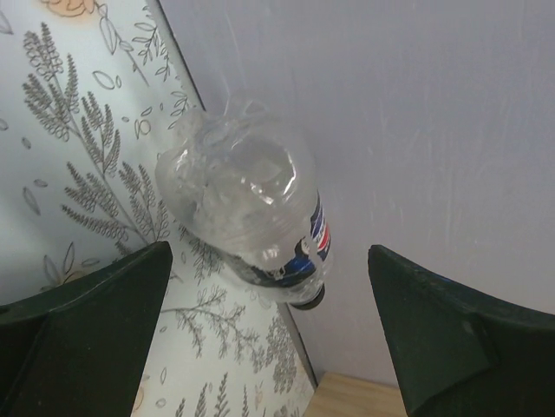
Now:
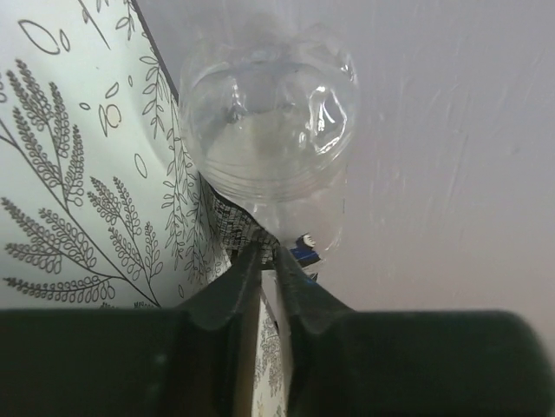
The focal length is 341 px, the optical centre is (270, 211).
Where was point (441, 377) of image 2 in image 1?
on the gripper
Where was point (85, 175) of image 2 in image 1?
[119, 159]
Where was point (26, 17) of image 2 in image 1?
[98, 70]
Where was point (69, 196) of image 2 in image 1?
[106, 170]
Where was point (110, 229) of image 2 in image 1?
[131, 197]
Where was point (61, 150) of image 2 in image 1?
[105, 142]
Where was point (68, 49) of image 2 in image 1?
[120, 86]
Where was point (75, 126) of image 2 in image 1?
[117, 130]
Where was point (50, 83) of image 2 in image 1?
[105, 105]
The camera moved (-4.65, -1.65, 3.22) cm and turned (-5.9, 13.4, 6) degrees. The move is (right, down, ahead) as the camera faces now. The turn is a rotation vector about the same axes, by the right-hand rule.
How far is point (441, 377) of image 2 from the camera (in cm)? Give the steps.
In image 1: it moves with the camera, so can't triangulate
Estimated depth ≈ 2.9 cm
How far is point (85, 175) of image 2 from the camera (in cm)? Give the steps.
In image 1: (119, 159)
Lens distortion: small
Without the rotation = (119, 159) rotated by (5.9, -13.4, -6) degrees = (-2, 135)
Parallax in x = -2 - 85 = -87 px
Pixels from centre = -2 - 270 = -272 px
Depth = (focal length · move right - pixels from centre · move ahead) / parallax = (341 · (-4.65) - (-272) · 3.22) / (-87) = (-1585.65 - (-875.84)) / (-87) = -709.81 / (-87) = 8.2 cm
